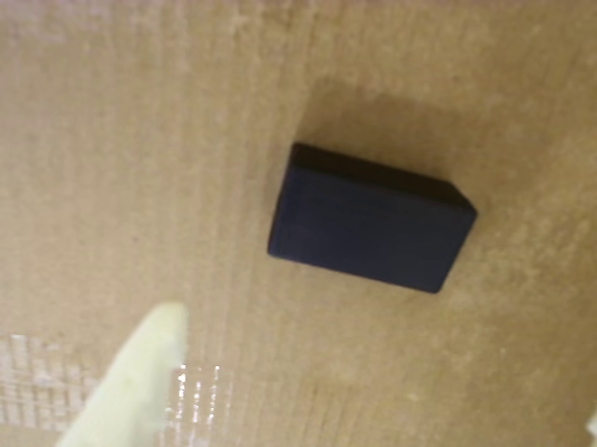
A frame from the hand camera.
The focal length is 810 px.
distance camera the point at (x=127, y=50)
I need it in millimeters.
135
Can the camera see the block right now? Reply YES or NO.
YES
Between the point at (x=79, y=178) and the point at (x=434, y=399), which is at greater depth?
point at (x=434, y=399)
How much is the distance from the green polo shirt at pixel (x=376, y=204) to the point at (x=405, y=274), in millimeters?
no green polo shirt visible
